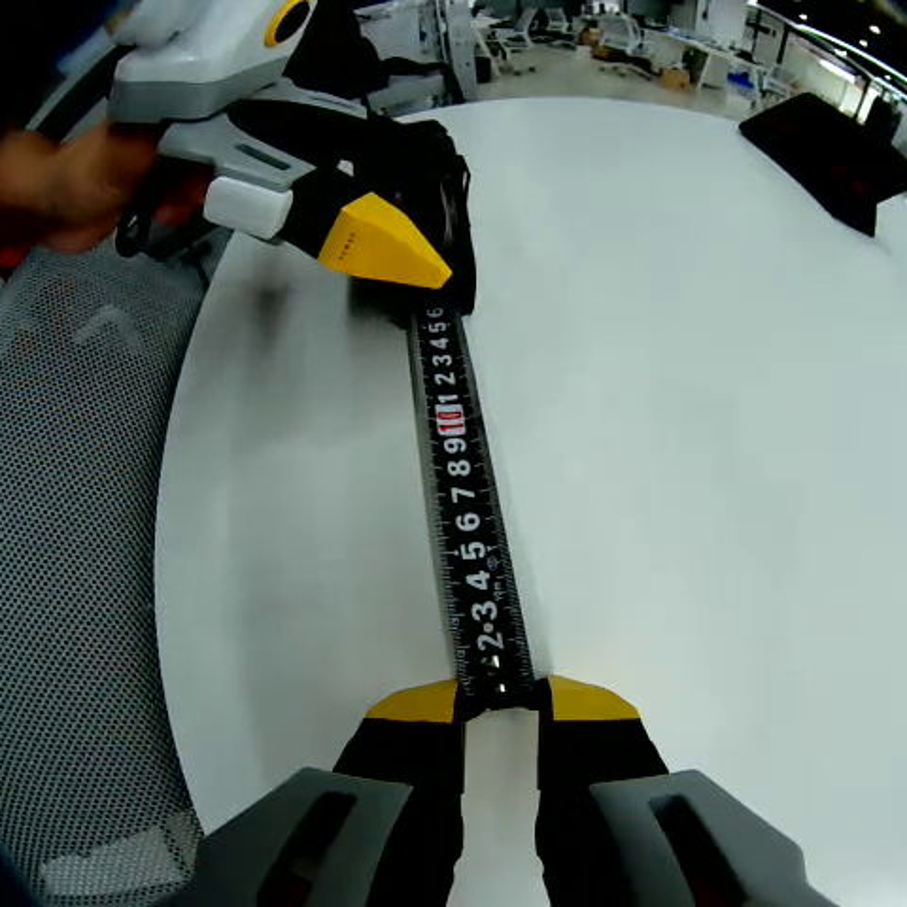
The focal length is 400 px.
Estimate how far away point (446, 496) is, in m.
0.128
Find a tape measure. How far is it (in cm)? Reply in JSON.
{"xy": [480, 594], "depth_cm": 11.7}
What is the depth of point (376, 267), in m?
0.130
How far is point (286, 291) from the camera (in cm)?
20.1
